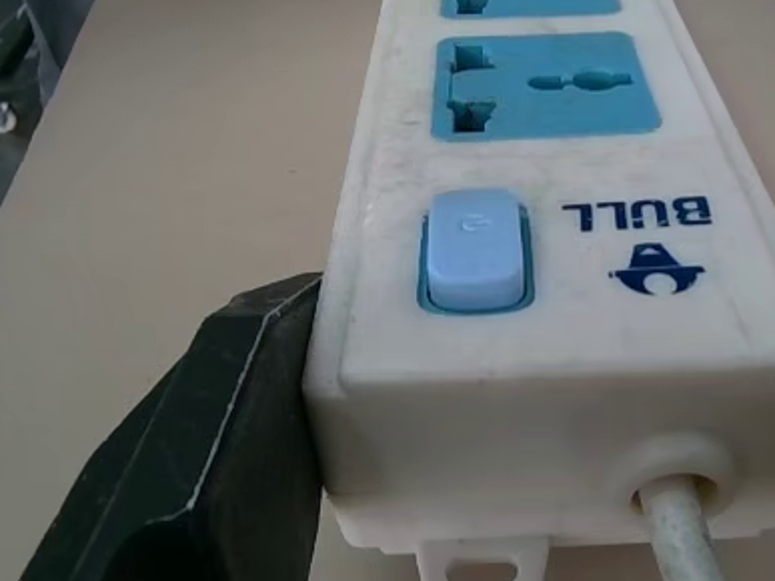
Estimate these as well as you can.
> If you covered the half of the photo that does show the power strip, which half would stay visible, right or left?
left
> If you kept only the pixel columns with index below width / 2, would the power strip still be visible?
no
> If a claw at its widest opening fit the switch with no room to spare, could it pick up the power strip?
no
